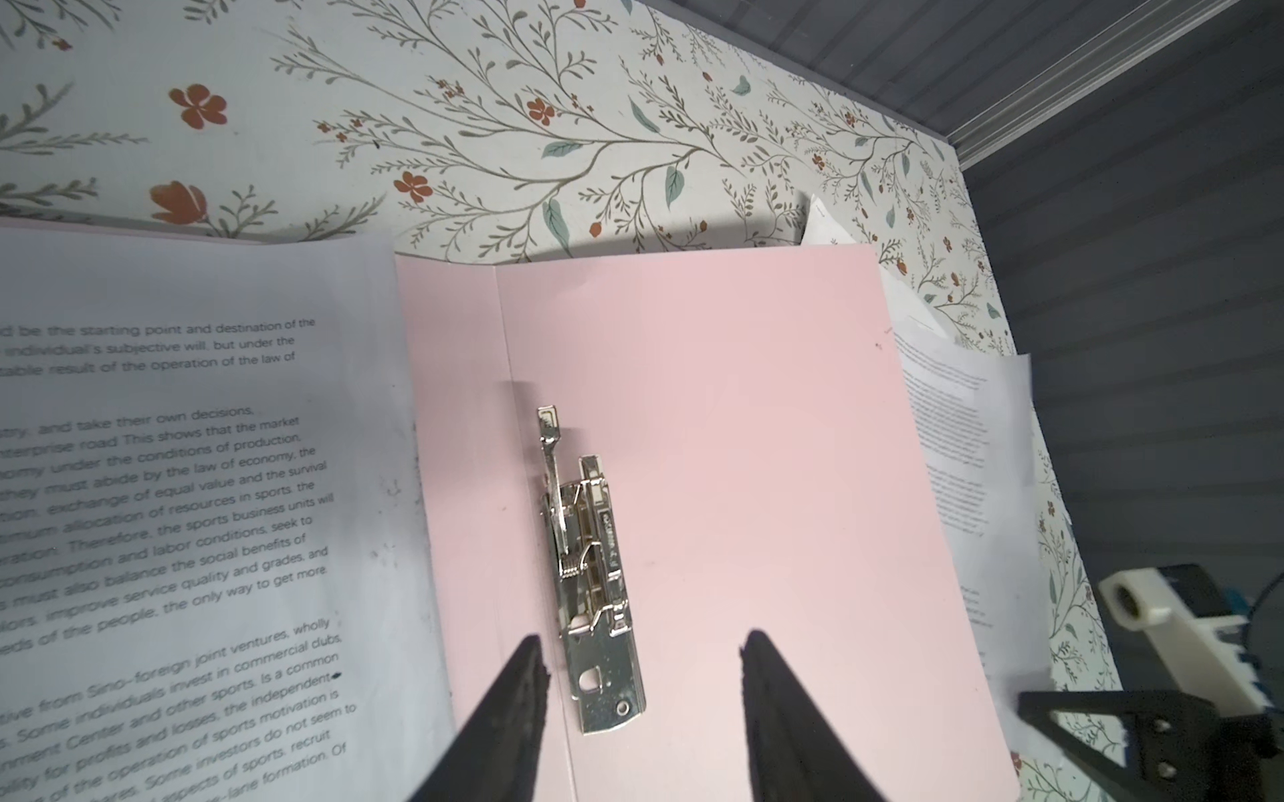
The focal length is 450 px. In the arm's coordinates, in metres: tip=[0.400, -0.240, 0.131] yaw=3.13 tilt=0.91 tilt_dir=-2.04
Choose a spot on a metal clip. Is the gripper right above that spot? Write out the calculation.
Metal clip: at (595, 619)
Spot straight below the gripper: (501, 613)
Error right in the picture ≈ 0.039 m
Error up in the picture ≈ -0.003 m
Picture right, in the arm's axes = (cos(yaw), sin(yaw)) = (cos(3.13), sin(3.13)) = (-1.000, 0.012)
Picture up, in the arm's axes = (-sin(yaw), cos(yaw)) = (-0.012, -1.000)
Move = error right × picture right + error up × picture up = 0.039 × (-1.000, 0.012) + (-0.003) × (-0.012, -1.000) = (-0.039, 0.003) m
New position = tip + move = (0.400, -0.240) + (-0.039, 0.003) = (0.361, -0.237) m
Length of the move = √((-0.039)² + 0.003²) = 0.039 m
Lined up (within 0.02 m)? 0.039 ≥ 0.02, so no
